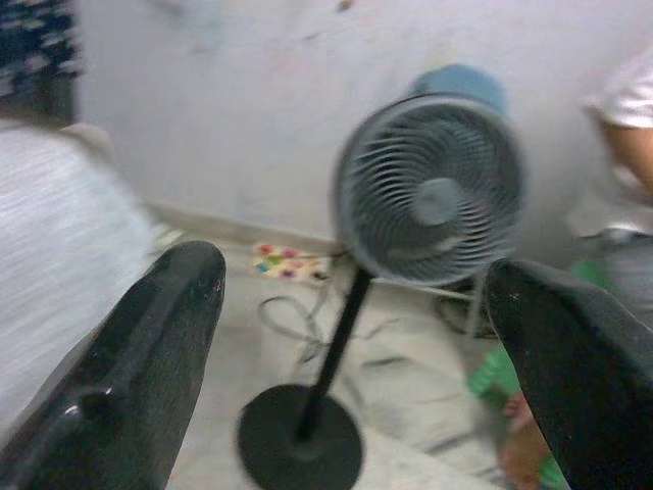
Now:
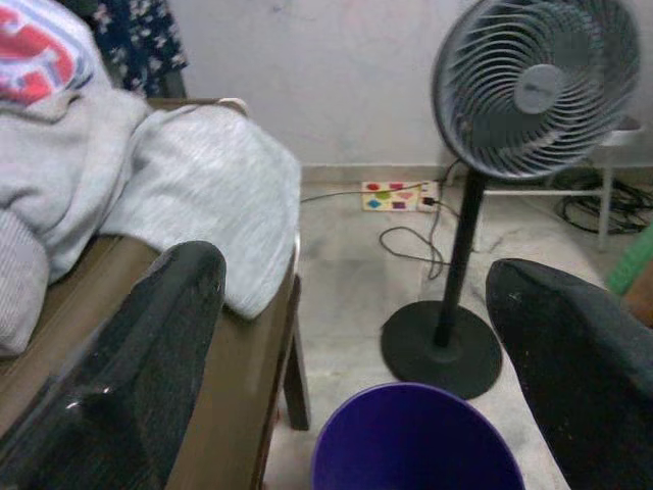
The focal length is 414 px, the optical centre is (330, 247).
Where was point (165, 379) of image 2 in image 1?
on the gripper
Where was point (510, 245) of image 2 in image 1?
[388, 334]
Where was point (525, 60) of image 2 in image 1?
[427, 172]
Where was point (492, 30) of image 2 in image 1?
[403, 134]
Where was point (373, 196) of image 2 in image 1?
[264, 259]
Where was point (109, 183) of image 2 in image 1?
out of view
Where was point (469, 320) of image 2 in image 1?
[336, 412]
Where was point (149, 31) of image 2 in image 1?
[40, 24]
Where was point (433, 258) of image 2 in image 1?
[312, 337]
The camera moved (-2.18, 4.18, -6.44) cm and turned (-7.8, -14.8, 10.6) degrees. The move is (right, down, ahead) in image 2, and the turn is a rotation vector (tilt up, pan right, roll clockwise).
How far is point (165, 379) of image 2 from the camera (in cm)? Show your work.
In image 1: it moves with the camera, so can't triangulate
Depth by eye ≈ 6.8 cm
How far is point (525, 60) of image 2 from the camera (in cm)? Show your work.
In image 1: (427, 172)
Lens distortion: small
Corrected for the turn = (427, 172) rotated by (7.8, 14.8, -10.6) degrees = (532, 71)
Disparity in y = 71 - 60 = 11 px
Pixels from centre = 71 - 247 = -176 px
Depth = (focal length · move down - pixels from centre · move ahead) / disparity = (414 · 4.18 - (-176) · (-6.44)) / 11 = (1730.52 - 1133.44) / 11 = 597.08 / 11 = 54.3 cm
